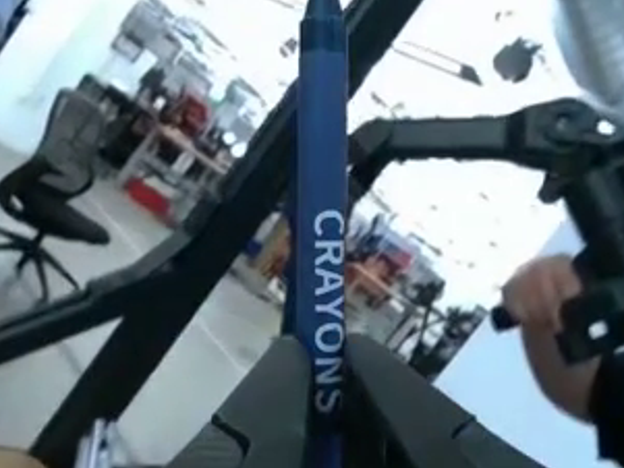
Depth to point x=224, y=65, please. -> 5.16 m.
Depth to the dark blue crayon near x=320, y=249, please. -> 0.10 m.
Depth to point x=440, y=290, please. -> 4.25 m.
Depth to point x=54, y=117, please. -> 3.46 m.
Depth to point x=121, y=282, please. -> 0.44 m.
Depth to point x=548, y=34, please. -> 3.72 m.
